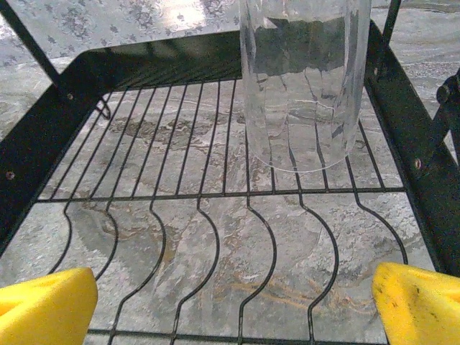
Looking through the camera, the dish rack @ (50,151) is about 9.5 inches away.
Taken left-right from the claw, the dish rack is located 6.2 inches left.
